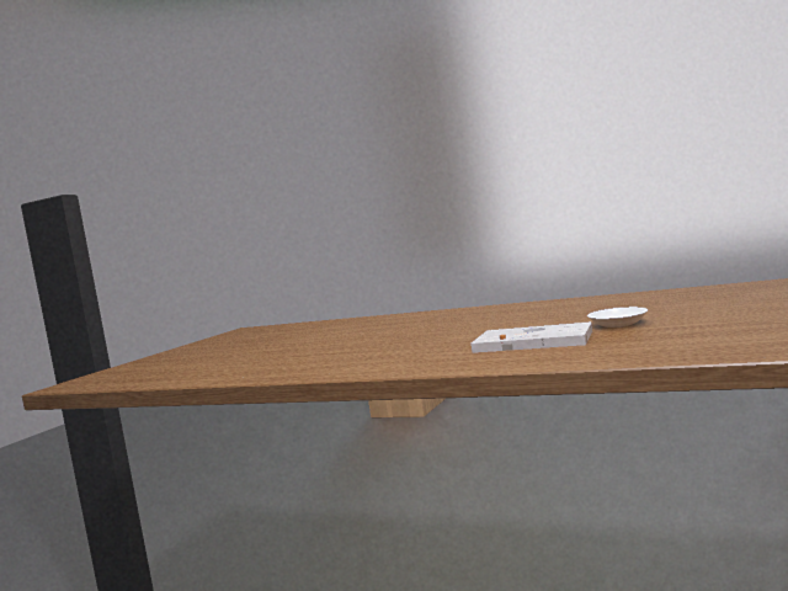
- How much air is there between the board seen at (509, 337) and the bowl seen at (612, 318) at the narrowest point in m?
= 0.009
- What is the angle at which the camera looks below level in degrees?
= 5
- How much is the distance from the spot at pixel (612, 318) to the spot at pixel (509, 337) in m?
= 0.163
